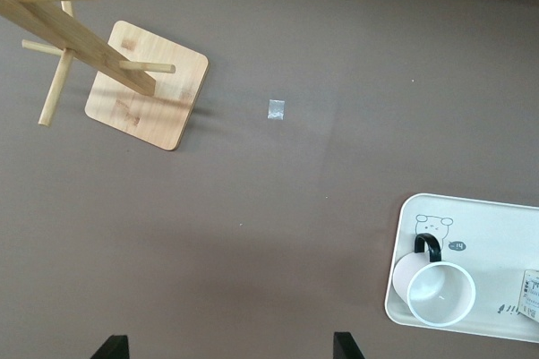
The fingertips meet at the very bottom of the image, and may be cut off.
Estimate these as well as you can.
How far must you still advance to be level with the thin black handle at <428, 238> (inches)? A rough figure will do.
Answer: about 13 inches
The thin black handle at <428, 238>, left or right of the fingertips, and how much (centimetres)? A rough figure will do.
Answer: 26 centimetres to the right
